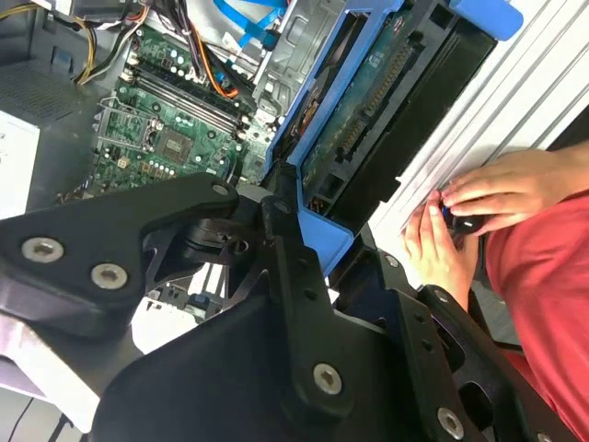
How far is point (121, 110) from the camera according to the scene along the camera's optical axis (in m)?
0.454

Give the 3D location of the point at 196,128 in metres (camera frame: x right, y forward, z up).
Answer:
(-0.126, 0.474, 0.117)

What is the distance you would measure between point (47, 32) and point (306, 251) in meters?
0.495

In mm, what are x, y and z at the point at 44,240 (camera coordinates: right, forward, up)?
(-47, 69, -4)

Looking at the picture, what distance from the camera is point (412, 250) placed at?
551 millimetres

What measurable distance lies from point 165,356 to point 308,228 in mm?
69

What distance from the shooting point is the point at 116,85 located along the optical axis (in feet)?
1.472

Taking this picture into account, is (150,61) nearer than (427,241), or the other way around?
(150,61)

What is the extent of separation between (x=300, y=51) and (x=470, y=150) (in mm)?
270

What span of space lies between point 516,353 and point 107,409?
2.768 feet

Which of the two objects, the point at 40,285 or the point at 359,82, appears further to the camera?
the point at 359,82

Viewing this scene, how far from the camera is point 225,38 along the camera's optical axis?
382 mm

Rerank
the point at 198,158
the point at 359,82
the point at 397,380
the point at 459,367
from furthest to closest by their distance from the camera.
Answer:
the point at 198,158
the point at 359,82
the point at 459,367
the point at 397,380

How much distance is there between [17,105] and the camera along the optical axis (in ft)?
1.115

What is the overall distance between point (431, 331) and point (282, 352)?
43 mm

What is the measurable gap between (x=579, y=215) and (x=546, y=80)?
284 mm

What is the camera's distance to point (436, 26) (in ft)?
0.343

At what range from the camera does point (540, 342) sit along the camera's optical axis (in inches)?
24.12

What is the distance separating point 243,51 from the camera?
1.249 feet

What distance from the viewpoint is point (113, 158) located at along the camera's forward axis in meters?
0.490

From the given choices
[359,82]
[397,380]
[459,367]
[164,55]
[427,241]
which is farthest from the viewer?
[427,241]

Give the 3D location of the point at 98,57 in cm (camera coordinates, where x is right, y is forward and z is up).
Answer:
(-23.4, 43.4, 19.3)

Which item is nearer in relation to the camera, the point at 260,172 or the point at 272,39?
the point at 272,39
